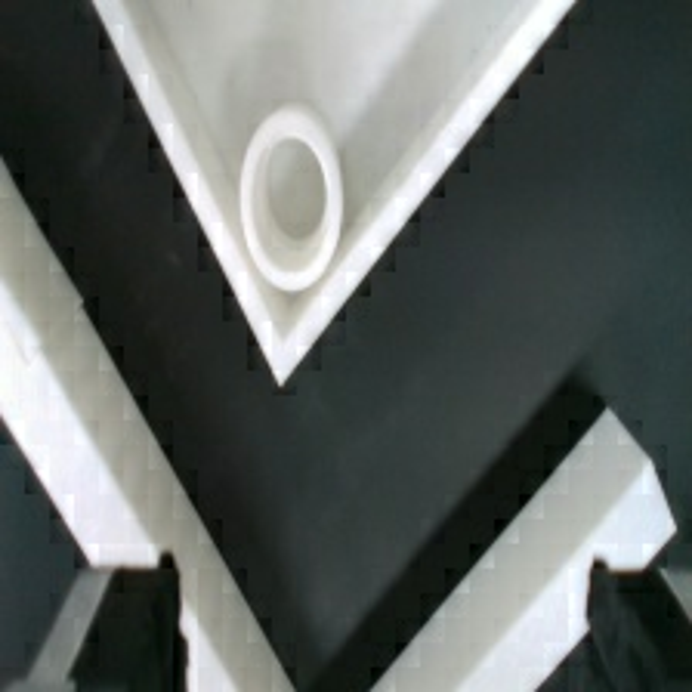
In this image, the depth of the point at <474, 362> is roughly 197 millimeters.
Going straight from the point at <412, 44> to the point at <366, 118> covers 22 millimeters.
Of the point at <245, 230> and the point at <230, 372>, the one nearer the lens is the point at <245, 230>.
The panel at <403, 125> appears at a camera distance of 181 millimeters.
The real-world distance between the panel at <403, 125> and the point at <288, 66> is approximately 43 millimeters.
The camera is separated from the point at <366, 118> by 179 millimeters.
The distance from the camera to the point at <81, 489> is 172 millimeters.
